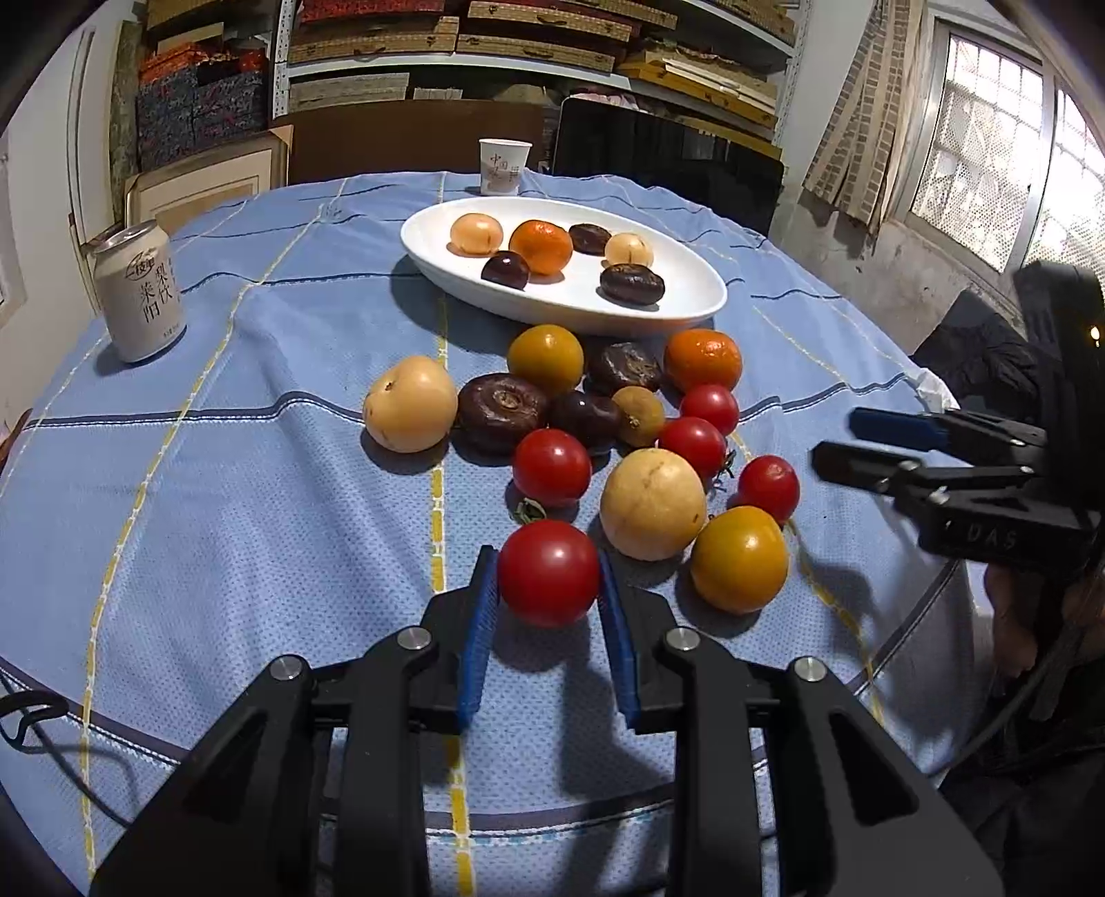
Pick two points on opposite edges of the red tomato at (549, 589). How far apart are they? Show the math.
True size ~ 3.0 cm
Edges: (546, 519), (551, 627)
Size in the image = sqrt((551 - 546)**2 + (627 - 519)**2) = 108 px
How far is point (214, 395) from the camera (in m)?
0.182
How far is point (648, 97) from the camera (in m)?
1.129
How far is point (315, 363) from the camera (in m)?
0.203
